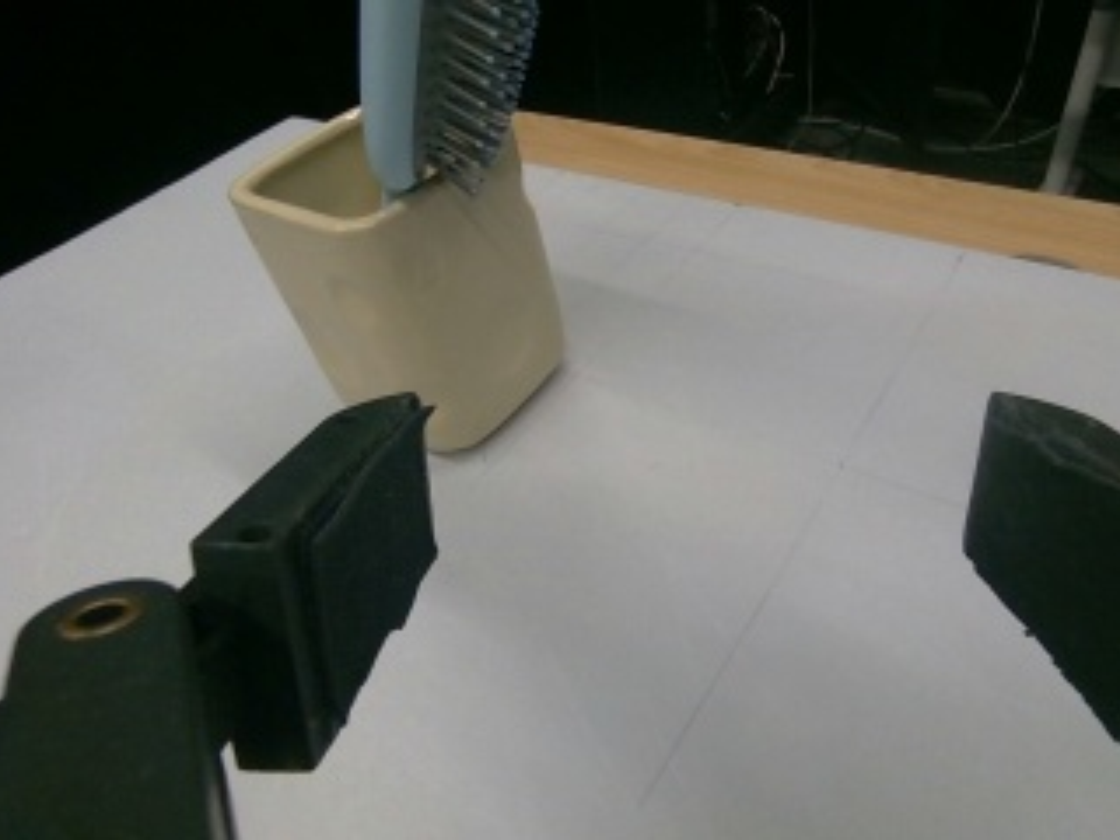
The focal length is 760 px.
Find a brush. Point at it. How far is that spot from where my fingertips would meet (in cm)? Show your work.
Where the fingertips would meet: pixel (699, 464), depth: about 11.2 cm
Brush: pixel (446, 47), depth: about 20.4 cm
Ahead = object depth - fingertip depth = 20.4 - 11.2 = 9.2 cm
Right of the fingertips: about -6.1 cm
Down from the fingertips: about -10.7 cm
Straight-line distance = sqrt(ahead^2 + right^2 + down^2) = sqrt(9.2^2 + (-6.1)^2 + (-10.7)^2) = 15.4 cm
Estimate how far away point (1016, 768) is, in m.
0.195
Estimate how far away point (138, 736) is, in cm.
5.0
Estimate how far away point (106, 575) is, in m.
0.283
